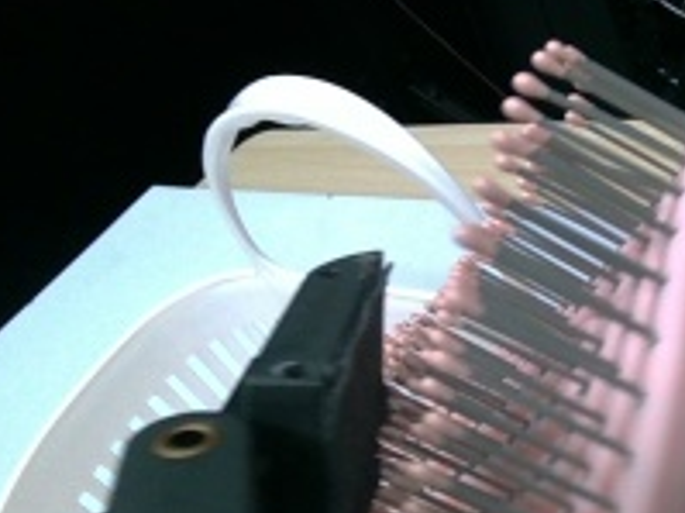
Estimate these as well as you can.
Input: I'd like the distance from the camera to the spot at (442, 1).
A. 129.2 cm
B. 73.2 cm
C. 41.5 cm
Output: A
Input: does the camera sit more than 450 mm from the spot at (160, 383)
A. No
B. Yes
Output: A
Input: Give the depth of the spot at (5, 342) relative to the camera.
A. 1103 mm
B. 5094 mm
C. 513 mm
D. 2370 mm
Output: C
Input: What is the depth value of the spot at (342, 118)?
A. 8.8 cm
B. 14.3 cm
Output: B
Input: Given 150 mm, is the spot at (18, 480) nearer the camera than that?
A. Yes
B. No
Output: B
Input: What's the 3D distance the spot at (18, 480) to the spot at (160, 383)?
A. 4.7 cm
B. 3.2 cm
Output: A
